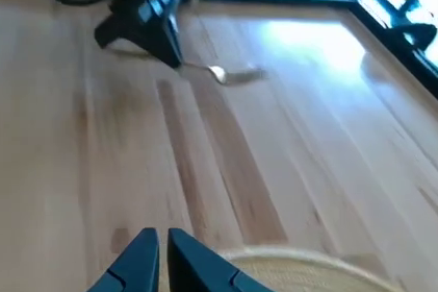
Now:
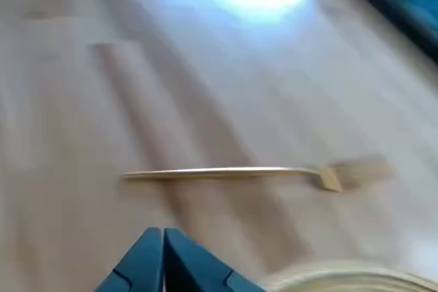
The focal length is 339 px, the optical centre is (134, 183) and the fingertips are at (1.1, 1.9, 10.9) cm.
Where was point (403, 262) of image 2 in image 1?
[367, 265]
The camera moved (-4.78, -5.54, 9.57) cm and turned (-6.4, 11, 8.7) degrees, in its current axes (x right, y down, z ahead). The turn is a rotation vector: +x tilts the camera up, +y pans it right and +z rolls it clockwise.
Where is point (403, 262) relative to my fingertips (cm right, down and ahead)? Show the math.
Same point in image 1: (367, 265)
Lens distortion: small
Without the rotation = (367, 265) rotated by (6.4, -11, -8.7) degrees = (285, 192)
Disparity in x = 285 - 403 = -118 px
Pixels from centre = 285 - 134 = 151 px
Depth = (focal length · move right - pixels from centre · move ahead) / disparity = (339 · (-4.78) - 151 · 9.57) / (-118) = (-1620.42 - 1445.07) / (-118) = -3065.49 / (-118) = 26.0 cm
Right of the camera ≈ 20.9 cm
Down from the camera ≈ 6.1 cm
Offset = (right, down, depth) - fingertips = (20.9, 6.1, 26.0) - (1.1, 1.9, 10.9) = (19.8, 4.2, 15.1) cm
Between the fingers? no
